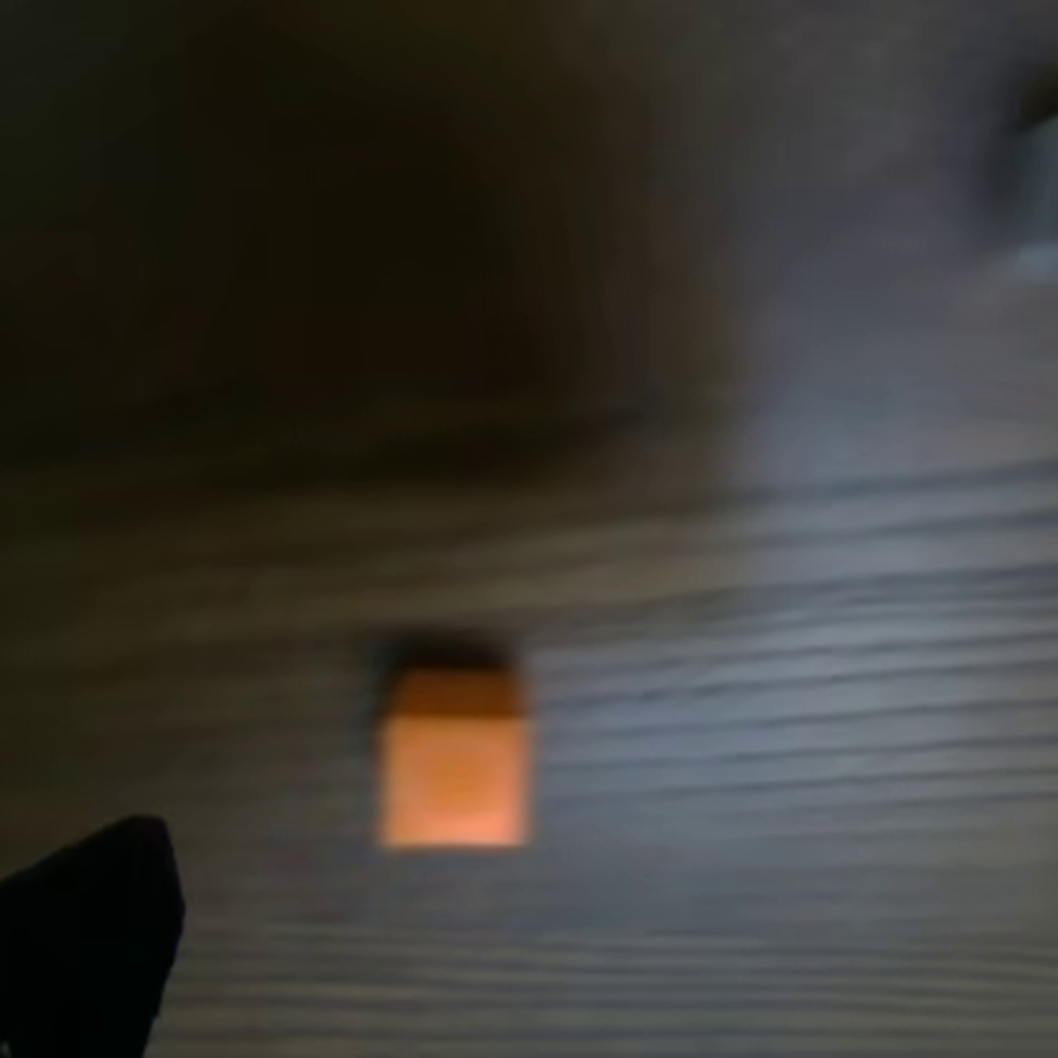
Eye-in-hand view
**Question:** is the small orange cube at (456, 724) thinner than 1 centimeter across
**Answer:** No.

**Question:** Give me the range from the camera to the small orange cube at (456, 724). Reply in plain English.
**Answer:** Maybe 18.0 centimeters.

